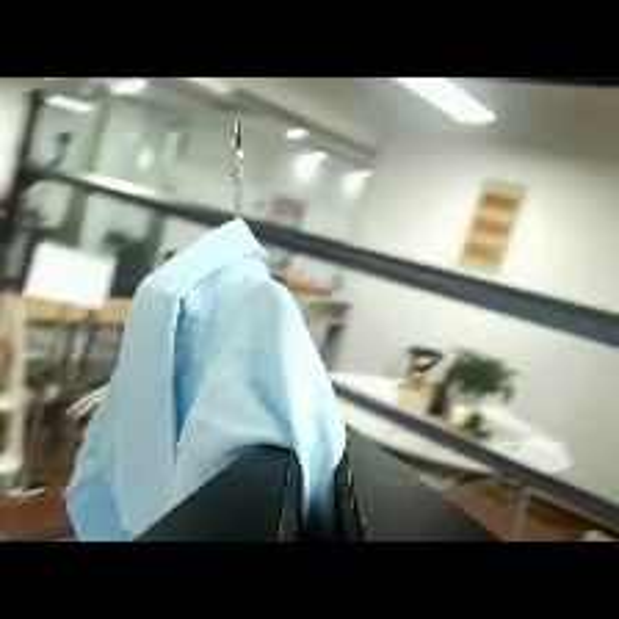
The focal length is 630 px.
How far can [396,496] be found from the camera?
0.121m

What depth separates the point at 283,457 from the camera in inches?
5.69

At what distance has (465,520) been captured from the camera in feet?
0.366

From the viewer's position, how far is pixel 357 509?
0.429ft

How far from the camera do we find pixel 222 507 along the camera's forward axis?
4.58 inches

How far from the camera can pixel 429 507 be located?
4.59 inches

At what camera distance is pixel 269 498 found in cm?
12.6
